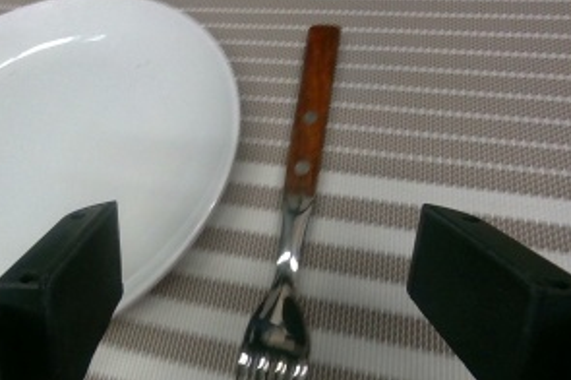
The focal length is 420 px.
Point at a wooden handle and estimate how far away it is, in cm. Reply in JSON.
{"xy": [322, 35], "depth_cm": 20.8}
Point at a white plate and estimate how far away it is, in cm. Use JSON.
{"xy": [66, 111], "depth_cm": 22.0}
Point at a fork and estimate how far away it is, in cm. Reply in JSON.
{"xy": [273, 353], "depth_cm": 15.0}
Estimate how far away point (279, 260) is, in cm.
16.6
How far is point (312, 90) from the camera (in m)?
0.194
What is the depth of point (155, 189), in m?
0.188
